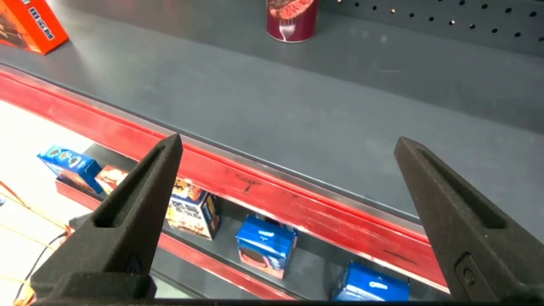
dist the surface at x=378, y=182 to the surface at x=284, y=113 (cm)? 11.6 cm
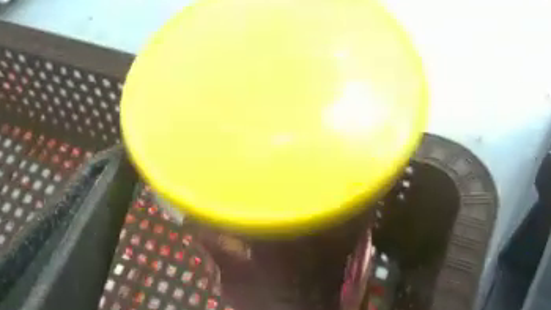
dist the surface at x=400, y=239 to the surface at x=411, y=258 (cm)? 1.3 cm
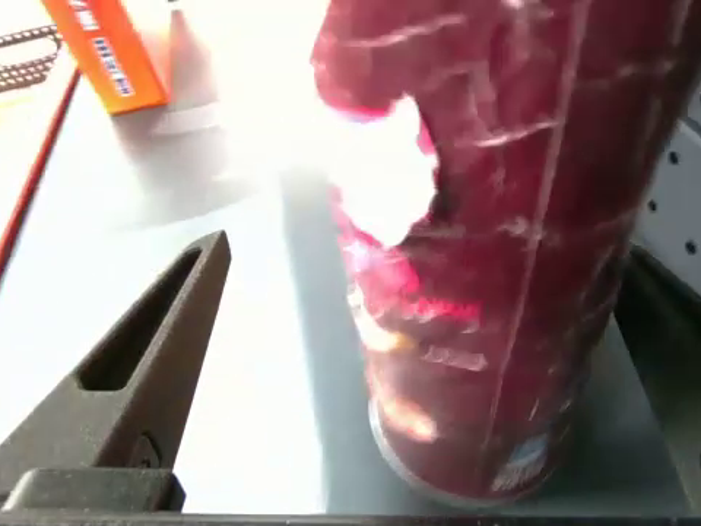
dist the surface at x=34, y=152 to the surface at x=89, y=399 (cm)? 29.3 cm
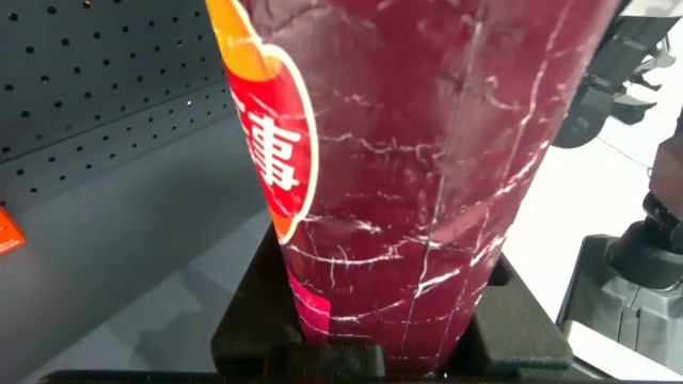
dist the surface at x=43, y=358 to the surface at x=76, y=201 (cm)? 14.4 cm
